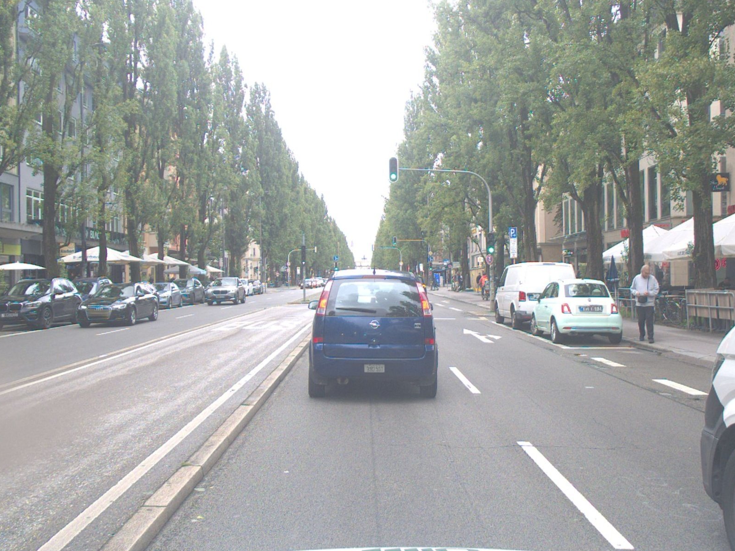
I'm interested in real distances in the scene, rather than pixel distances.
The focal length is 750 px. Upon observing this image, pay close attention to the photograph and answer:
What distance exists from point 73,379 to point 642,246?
22.3 metres

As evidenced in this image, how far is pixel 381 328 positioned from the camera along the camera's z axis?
8.91 m

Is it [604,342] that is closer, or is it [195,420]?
[195,420]

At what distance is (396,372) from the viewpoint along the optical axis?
899 centimetres

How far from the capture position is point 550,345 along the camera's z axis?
1689 centimetres

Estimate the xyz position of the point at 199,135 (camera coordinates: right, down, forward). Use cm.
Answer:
(-1524, -1212, 6790)

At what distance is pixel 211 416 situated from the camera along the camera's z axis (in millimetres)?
7737

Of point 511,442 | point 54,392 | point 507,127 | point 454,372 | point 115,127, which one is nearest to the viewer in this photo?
point 511,442

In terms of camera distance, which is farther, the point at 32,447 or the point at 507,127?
the point at 507,127

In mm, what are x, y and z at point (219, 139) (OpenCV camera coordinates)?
(-14659, -12913, 74300)

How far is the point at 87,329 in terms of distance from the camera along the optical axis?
24.6 meters

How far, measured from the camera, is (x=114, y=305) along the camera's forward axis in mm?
25934

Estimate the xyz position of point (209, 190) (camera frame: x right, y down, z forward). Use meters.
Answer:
(-15.43, -7.93, 73.18)

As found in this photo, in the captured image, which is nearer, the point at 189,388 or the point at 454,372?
the point at 189,388

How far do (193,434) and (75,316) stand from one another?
22905mm

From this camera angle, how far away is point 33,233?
45.1 meters

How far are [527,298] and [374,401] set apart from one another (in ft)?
44.2

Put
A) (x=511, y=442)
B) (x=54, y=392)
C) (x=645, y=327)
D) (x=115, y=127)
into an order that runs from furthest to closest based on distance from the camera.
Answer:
(x=115, y=127)
(x=645, y=327)
(x=54, y=392)
(x=511, y=442)

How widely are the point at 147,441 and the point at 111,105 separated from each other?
146 feet

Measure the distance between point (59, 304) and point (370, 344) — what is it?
20.2 metres

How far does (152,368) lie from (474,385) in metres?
4.93

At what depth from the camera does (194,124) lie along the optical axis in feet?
202

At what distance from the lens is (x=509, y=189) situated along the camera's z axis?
44172mm
